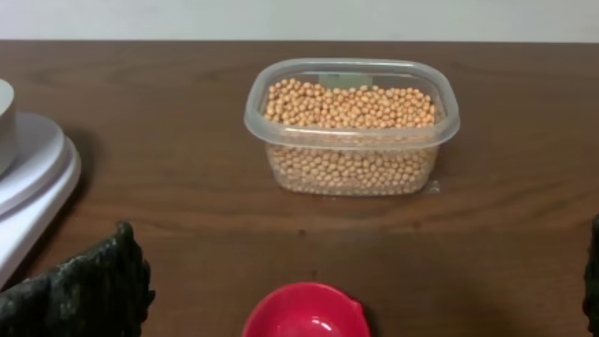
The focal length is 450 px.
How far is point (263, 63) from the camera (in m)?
0.55
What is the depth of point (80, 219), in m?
0.33
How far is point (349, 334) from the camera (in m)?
0.23
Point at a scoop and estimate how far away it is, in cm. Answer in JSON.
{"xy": [304, 325], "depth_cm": 23.8}
